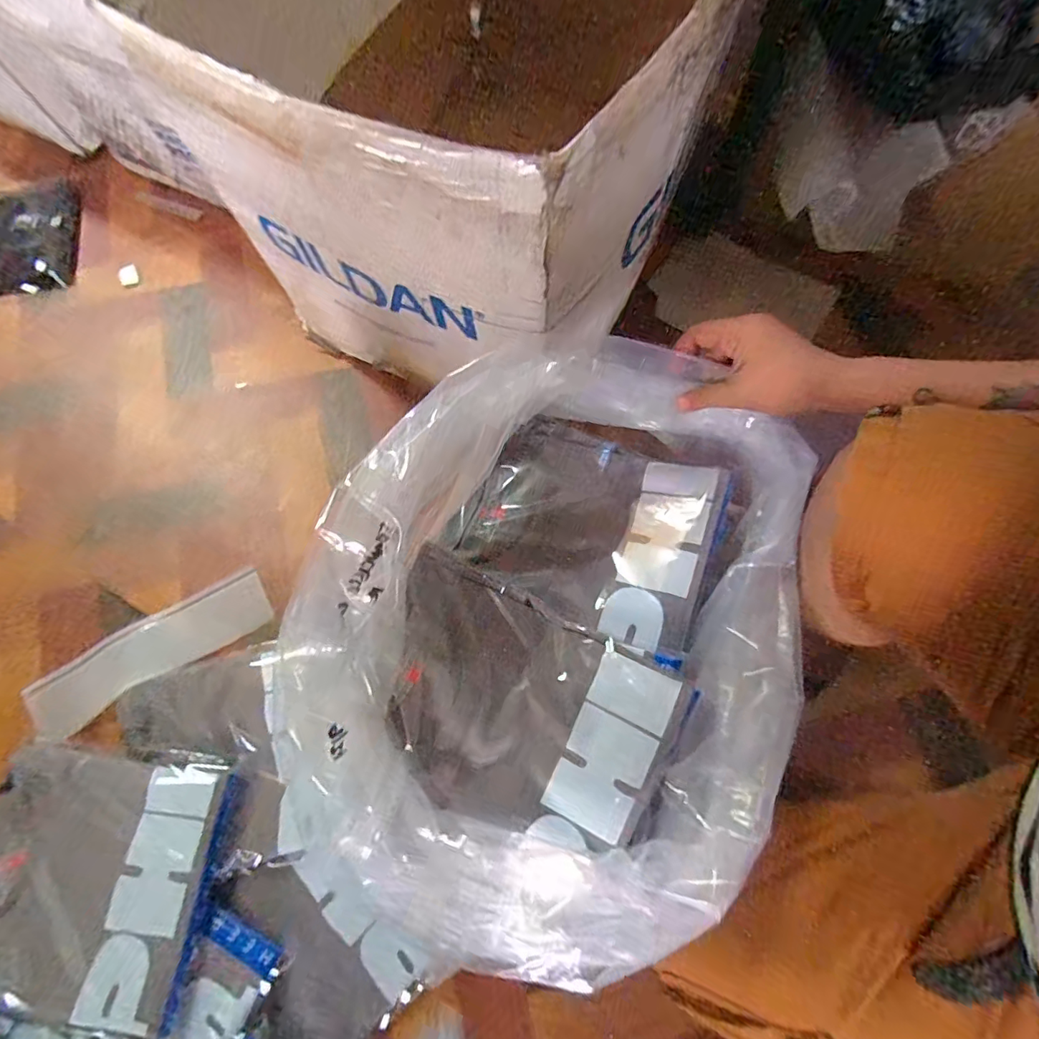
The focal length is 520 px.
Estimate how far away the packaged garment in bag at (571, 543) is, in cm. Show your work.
Edge pixels: (456, 513), (694, 615)
Actual span ≈ 27.7 cm
Apparent span = √((694 - 456)² + (615 - 513)²) = 259 px
Distance = focal length × actual span / apparent span = 520 × 27.7 / 259 = 55.6 cm
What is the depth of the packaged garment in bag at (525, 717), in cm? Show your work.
Edge pixels: (407, 582), (683, 719)
Actual span ≈ 28.9 cm
Apparent span = √((683 - 407)² + (719 - 582)²) = 308 px
Distance = focal length × actual span / apparent span = 520 × 28.9 / 308 = 48.8 cm
